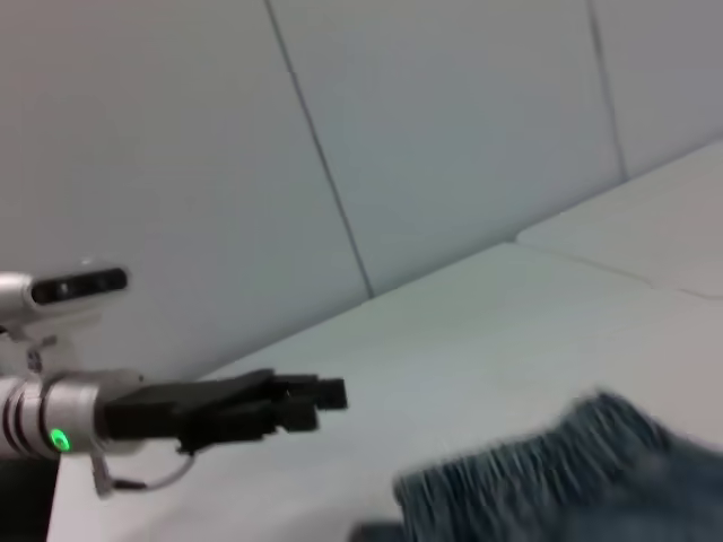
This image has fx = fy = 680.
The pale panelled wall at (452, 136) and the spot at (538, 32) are 16.1 centimeters apart.
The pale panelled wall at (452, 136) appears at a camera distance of 84.1 centimeters.
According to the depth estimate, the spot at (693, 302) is 59.3 centimeters from the camera.
